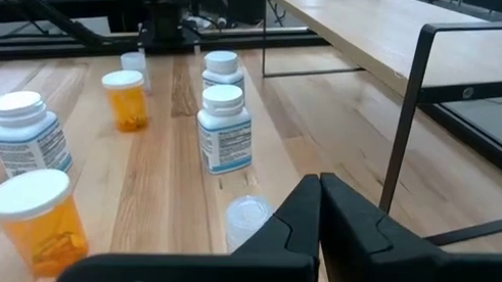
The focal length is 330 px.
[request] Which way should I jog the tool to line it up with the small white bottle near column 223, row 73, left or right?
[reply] Left.
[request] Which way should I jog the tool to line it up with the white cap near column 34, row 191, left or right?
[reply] Left.
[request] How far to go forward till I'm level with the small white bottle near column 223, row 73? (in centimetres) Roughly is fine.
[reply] Approx. 32 cm.
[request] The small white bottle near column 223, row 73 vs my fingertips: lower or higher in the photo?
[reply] Higher.
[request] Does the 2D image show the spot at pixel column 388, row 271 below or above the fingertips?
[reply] Below.
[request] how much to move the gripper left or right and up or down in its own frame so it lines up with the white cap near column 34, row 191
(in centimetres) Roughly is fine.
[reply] Left: 18 cm; down: 6 cm.
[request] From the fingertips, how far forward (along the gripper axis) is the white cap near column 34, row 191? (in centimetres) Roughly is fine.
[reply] Approx. 9 cm.
